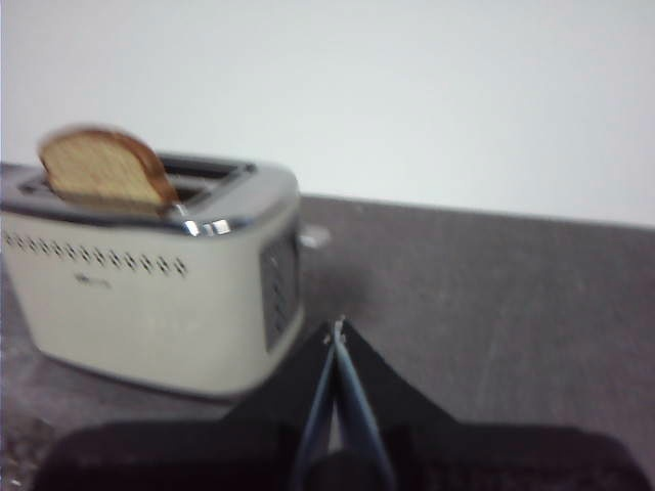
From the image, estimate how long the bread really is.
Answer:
9.7 cm end to end.
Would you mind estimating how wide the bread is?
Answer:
5.5 cm
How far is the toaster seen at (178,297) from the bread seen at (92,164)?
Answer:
Roughly 11.9 cm.
